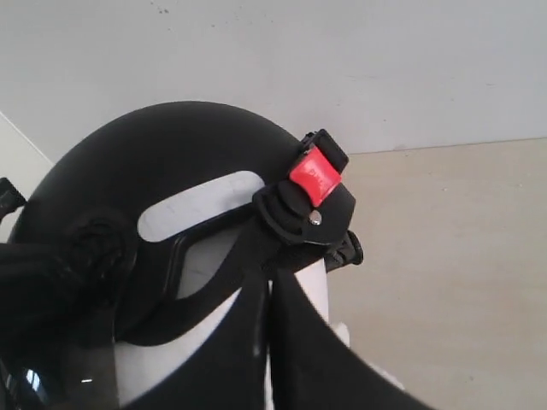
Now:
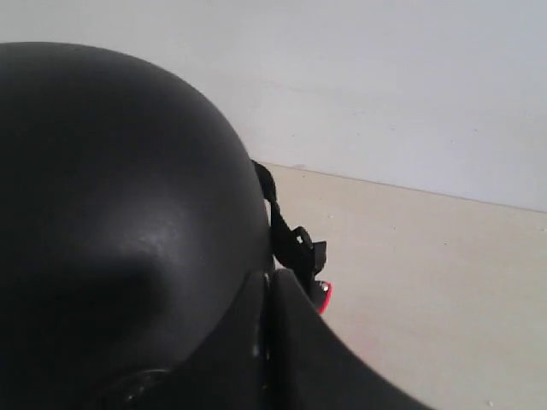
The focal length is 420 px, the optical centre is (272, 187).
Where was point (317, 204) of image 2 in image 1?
[426, 180]
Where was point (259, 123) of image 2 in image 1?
[348, 118]
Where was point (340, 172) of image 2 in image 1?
[443, 142]
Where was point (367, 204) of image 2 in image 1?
[480, 167]
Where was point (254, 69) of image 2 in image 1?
[330, 71]
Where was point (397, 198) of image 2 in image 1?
[512, 153]
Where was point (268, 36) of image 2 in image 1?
[335, 37]
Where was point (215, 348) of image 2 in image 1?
on the gripper
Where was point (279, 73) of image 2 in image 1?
[354, 67]
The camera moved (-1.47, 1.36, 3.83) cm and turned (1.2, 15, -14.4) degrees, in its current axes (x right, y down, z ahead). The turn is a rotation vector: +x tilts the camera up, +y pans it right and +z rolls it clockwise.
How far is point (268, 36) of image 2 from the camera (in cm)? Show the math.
In image 1: (335, 37)
Lens distortion: small
Without the rotation = (335, 37) rotated by (-1.2, -15, 14.4) degrees = (259, 55)
Disparity in y = 55 - 36 = 19 px
Pixels from centre = 55 - 187 = -132 px
Depth = (focal length × move down - pixels from centre × move ahead) / disparity = (420 × 1.36 - (-132) × 3.83) / 19 = (571.2 - (-505.56)) / 19 = 1076.76 / 19 = 56.7 cm
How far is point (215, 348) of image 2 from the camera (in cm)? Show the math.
In image 1: it moves with the camera, so can't triangulate
Depth by eye ≈ 7.7 cm
